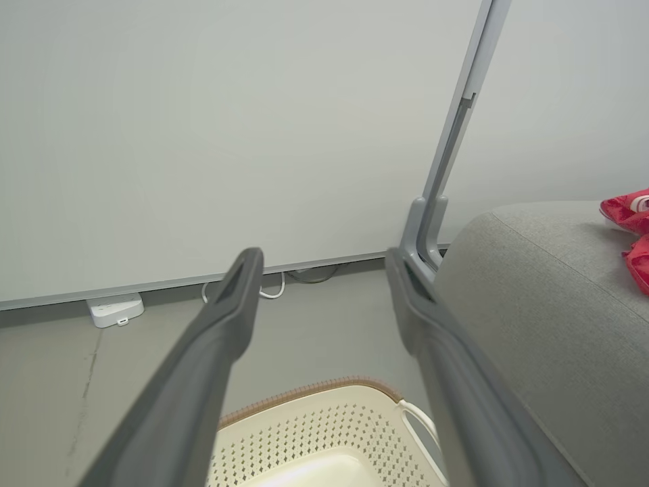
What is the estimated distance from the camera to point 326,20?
534 mm

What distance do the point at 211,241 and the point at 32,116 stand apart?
13.40 inches

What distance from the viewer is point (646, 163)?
1.148 metres

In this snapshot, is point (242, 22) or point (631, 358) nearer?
point (631, 358)

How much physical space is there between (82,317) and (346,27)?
766 millimetres

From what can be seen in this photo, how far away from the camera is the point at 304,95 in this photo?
0.589m

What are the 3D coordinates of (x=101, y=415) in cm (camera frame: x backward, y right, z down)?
(-53.1, -35.6, 27.6)

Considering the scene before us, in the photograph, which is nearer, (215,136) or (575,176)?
(215,136)

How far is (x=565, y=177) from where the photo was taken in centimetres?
101.4

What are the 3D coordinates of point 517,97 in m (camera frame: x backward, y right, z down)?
(-0.767, 0.470, -0.356)

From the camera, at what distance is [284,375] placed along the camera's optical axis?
0.638 m

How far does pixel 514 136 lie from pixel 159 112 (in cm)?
82.9

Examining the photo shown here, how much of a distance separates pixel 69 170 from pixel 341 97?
0.474 meters

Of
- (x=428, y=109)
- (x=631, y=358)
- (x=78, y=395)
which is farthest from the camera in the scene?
(x=428, y=109)

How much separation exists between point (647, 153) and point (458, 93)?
0.979 meters

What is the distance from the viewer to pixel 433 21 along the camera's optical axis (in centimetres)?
59.9

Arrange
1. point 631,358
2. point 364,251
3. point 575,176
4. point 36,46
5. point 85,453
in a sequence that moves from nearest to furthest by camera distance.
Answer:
point 631,358 < point 36,46 < point 85,453 < point 364,251 < point 575,176

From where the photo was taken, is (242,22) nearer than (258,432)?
No

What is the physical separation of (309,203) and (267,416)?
0.429m

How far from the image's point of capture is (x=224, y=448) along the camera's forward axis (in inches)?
16.20

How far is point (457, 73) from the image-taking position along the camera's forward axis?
67.9 cm

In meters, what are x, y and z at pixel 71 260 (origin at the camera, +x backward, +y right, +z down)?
(-0.598, -0.456, 0.031)

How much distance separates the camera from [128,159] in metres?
0.542
